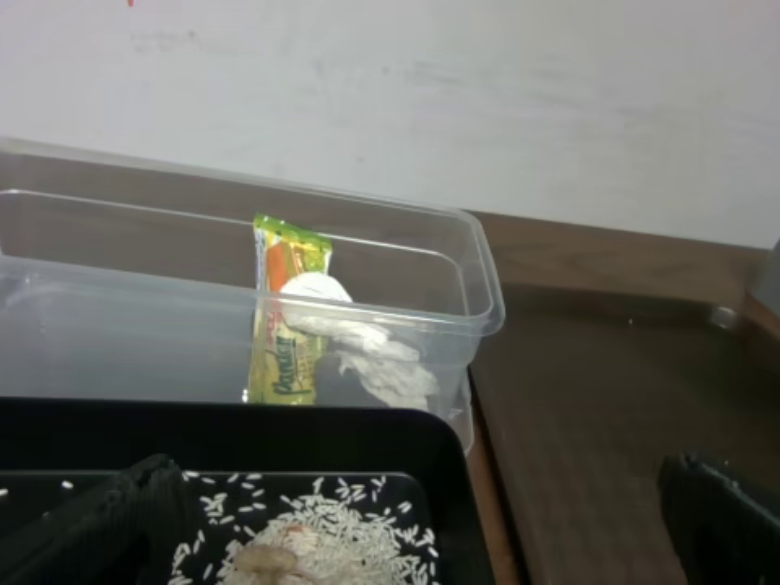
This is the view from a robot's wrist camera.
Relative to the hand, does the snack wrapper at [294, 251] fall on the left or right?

left

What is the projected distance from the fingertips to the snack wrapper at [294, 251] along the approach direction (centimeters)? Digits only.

25.0

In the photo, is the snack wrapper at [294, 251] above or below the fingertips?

above

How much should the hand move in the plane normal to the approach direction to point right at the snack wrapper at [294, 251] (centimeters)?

left by 8.1 / down by 5.4

